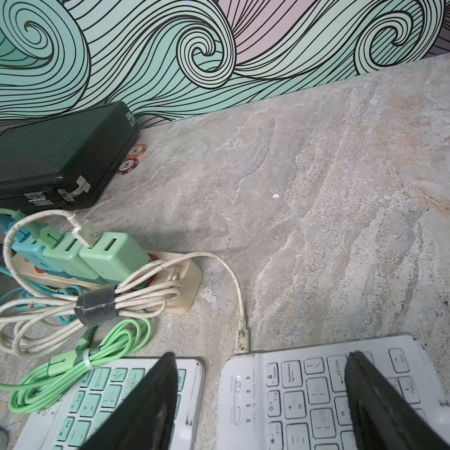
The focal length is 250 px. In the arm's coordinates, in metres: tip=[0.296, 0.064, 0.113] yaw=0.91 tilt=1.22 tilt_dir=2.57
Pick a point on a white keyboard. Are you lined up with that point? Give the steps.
White keyboard: pixel (318, 401)
Going straight down, the gripper lands at: (293, 415)
Gap right in the image ≈ 0.019 m
Gap up in the image ≈ 0.007 m
Image right, in the arm's axes = (cos(yaw), sin(yaw)) = (cos(0.91), sin(0.91)) = (0.614, 0.790)
Image up, in the arm's axes = (-sin(yaw), cos(yaw)) = (-0.790, 0.614)
Move = gap right × image right + gap up × image up = 0.019 × (0.614, 0.790) + 0.007 × (-0.790, 0.614) = (0.006, 0.019) m
Goal = tip + move = (0.296, 0.064) + (0.006, 0.019) = (0.302, 0.083) m
Distance to move = √(0.006² + 0.019²) = 0.01992 m
Lined up (within 0.02 m)? 0.01992 < 0.02, so yes
